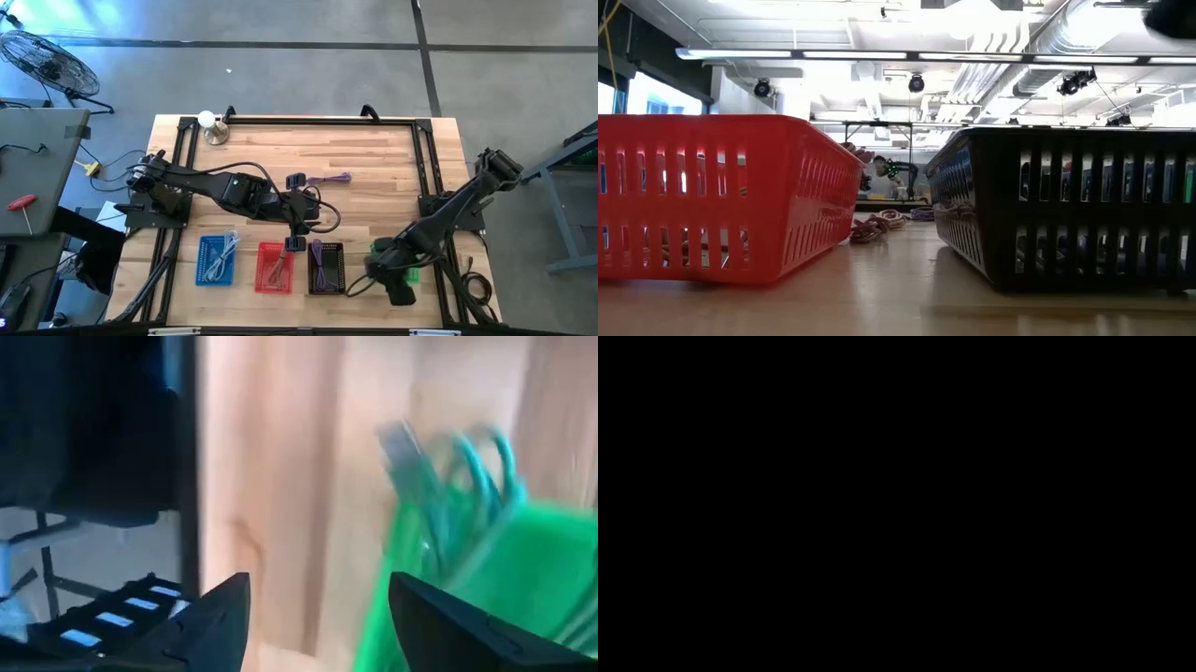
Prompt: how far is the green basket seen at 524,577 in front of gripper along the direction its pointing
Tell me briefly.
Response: Roughly 5.8 centimetres ahead of the tips.

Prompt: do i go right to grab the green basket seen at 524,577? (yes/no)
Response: Yes

